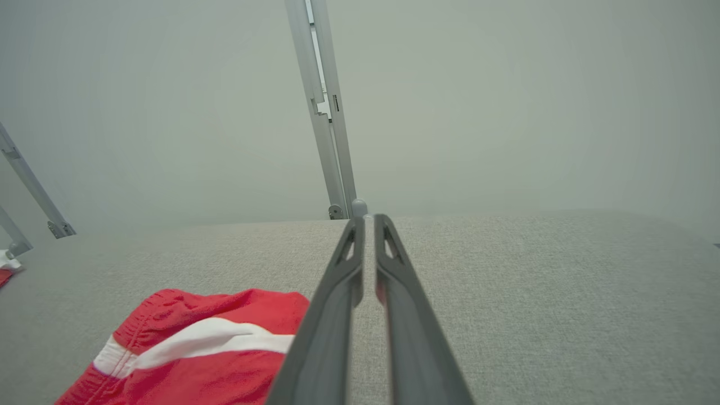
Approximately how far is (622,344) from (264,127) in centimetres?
68.0

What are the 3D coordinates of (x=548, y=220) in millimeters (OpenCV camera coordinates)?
(235, 23, 341)

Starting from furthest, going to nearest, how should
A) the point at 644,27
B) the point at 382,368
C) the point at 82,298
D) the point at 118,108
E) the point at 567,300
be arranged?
the point at 118,108, the point at 644,27, the point at 82,298, the point at 567,300, the point at 382,368

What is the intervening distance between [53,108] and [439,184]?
1048mm

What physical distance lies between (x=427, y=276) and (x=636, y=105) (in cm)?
59.8

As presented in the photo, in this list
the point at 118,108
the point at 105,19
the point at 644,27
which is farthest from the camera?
the point at 118,108

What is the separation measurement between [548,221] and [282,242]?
1.100 ft

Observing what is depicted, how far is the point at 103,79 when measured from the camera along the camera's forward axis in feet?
2.141

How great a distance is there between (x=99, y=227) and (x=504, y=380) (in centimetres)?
121.1

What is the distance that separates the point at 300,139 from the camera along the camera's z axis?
25.74 inches

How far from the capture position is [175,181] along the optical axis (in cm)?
76.6

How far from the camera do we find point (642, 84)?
50.1 cm

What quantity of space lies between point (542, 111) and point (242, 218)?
2.552ft

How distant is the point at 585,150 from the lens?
0.574m

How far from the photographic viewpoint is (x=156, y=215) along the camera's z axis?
0.837m

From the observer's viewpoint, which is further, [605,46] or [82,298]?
[605,46]

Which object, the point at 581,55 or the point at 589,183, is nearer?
the point at 581,55

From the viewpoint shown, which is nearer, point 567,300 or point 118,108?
point 567,300

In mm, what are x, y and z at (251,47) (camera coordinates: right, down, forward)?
(-225, -323, 574)

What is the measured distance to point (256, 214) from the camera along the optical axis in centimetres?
77.7

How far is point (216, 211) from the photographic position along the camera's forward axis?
0.793 metres

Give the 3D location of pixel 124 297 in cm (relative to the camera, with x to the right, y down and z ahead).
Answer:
(-26.2, 10.7, 30.0)

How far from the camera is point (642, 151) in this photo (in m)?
0.556
